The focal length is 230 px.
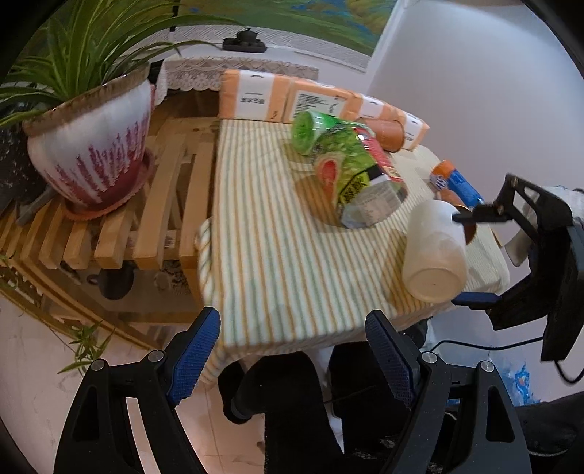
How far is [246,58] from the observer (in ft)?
2.282

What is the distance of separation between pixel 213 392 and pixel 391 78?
2.186m

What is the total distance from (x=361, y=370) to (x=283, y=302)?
37.4cm

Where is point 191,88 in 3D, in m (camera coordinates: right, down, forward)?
(-0.467, -0.733, 0.750)

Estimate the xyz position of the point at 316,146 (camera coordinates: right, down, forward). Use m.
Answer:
(0.026, -0.117, 0.239)

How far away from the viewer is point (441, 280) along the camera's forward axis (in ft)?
0.590

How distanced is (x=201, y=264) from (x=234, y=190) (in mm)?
96

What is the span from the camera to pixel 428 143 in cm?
109.0

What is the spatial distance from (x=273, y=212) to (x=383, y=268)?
133 millimetres

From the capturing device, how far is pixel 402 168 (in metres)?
0.392

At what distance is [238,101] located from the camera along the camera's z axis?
307 mm

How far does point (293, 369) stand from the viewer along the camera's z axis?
1.330 ft

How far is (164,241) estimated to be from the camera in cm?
22.2

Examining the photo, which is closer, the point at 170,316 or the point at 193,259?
the point at 193,259

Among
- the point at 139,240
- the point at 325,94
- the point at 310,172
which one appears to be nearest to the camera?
the point at 139,240

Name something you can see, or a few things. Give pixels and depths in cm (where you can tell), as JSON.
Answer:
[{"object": "potted plant", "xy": [91, 146]}, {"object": "white cup", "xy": [434, 252], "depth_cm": 17.5}, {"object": "striped tablecloth", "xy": [277, 255], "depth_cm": 20.5}]

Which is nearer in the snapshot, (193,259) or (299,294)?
(299,294)

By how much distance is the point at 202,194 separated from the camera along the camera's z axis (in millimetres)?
253
